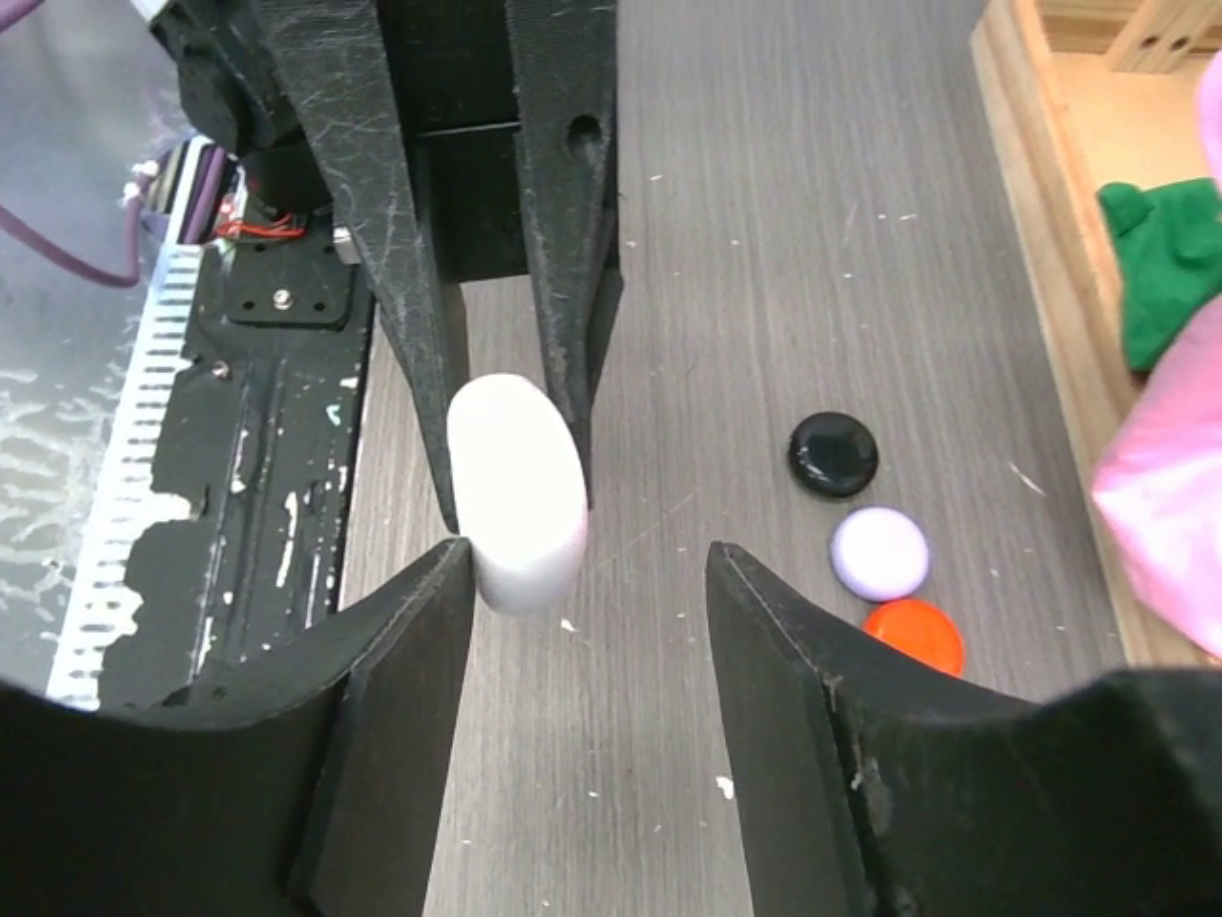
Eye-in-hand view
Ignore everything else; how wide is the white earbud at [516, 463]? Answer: Approximately 1.0 inches.
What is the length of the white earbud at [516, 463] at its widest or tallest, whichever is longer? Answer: About 1.9 inches.
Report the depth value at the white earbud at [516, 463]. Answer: Roughly 5.6 inches from the viewpoint.
